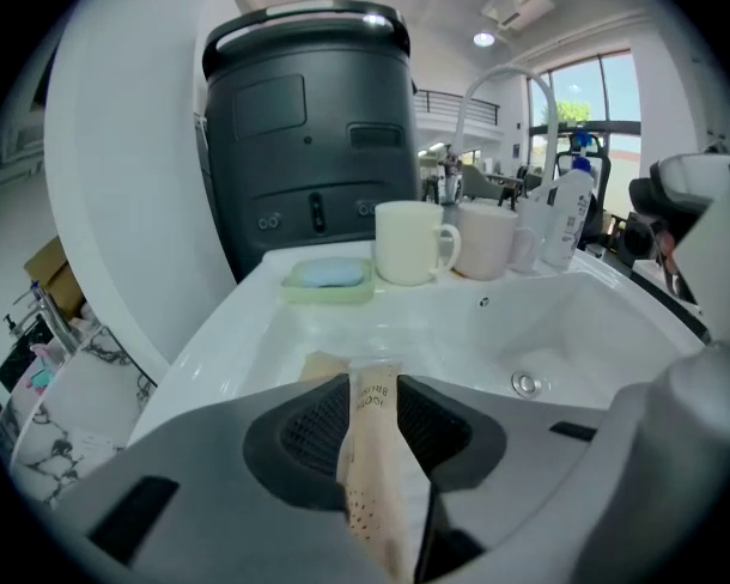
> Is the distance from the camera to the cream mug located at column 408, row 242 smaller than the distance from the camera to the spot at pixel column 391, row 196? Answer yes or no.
Yes
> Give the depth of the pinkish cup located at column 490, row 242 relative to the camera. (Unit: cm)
19.6
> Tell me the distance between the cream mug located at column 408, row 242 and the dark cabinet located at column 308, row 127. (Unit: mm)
333
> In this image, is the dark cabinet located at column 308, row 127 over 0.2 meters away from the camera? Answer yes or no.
Yes
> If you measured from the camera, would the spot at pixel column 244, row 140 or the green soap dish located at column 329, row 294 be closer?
green soap dish located at column 329, row 294
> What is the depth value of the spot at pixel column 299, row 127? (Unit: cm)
27.7
